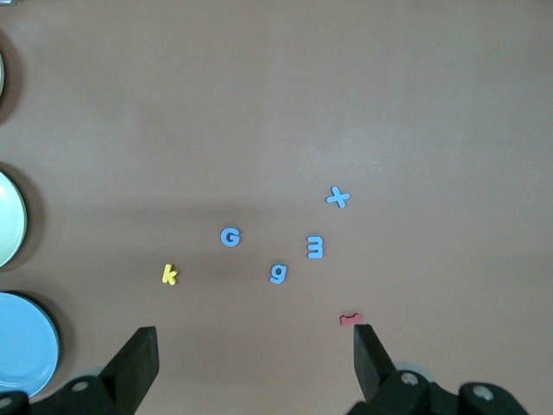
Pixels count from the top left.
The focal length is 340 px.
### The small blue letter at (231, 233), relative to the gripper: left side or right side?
left

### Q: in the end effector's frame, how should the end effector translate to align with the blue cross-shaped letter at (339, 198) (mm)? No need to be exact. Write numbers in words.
one hundred fourteen millimetres to the right / thirty-two millimetres up

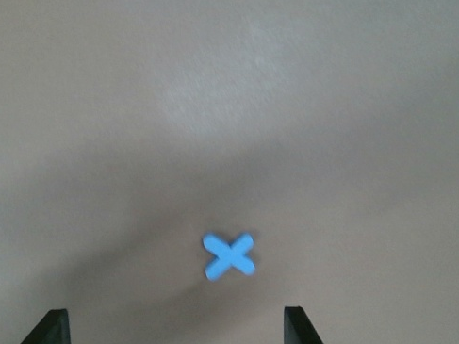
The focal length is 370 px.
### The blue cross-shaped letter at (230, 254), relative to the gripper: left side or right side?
right

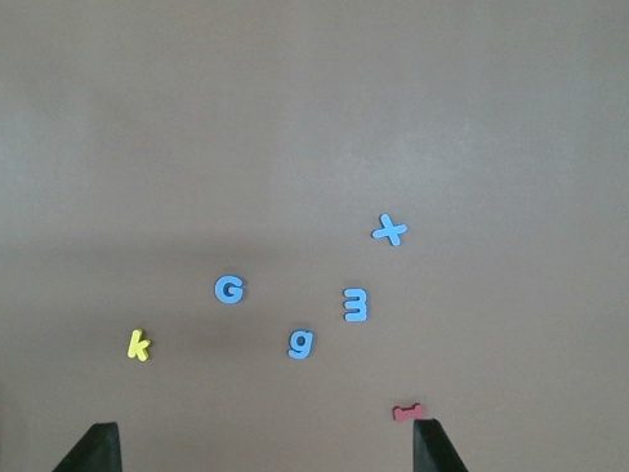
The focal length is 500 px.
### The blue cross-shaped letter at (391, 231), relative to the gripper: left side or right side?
right

